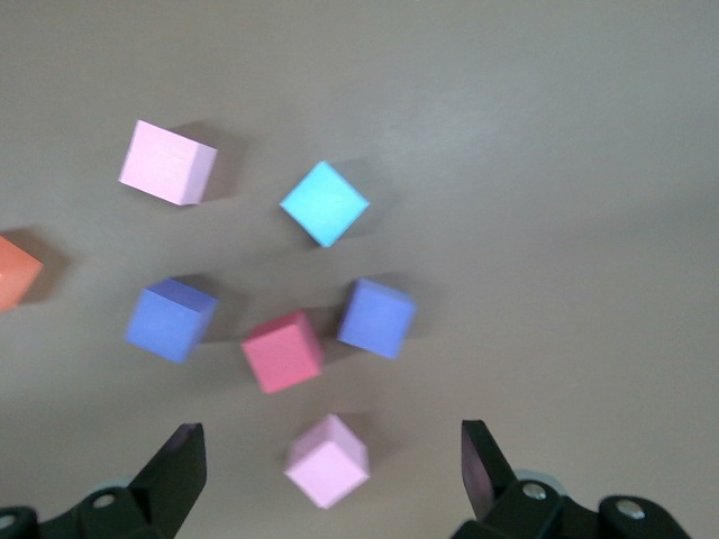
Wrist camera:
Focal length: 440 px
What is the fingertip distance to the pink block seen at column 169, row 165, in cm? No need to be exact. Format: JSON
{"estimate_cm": 34}
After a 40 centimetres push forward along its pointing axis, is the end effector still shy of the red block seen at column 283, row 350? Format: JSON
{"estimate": false}
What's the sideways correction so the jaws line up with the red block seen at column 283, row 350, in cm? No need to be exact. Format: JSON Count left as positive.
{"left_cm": 7}
